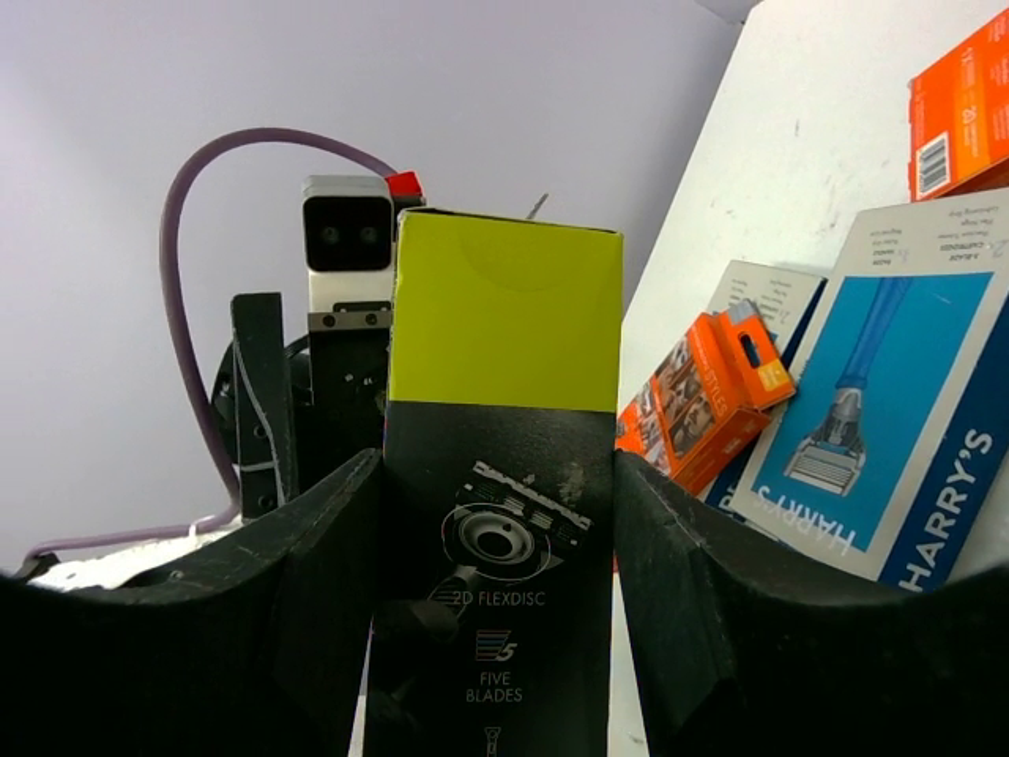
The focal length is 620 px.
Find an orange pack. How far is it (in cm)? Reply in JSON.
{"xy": [962, 95], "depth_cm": 32.3}
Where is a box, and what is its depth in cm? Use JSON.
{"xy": [495, 582], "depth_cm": 12.8}
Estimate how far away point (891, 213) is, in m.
0.329
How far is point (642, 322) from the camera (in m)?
0.660
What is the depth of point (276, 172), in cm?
65.5
